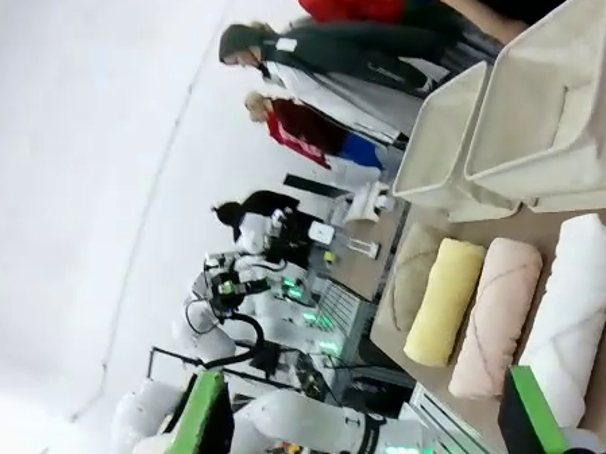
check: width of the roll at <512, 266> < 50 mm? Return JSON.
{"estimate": false}
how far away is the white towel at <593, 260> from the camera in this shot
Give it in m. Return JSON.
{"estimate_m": 0.45}
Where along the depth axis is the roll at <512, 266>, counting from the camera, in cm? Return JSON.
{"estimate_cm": 61}
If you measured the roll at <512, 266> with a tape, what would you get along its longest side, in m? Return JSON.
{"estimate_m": 0.21}
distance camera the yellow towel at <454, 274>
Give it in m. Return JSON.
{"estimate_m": 0.78}
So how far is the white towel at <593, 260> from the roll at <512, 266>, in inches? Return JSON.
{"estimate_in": 6}
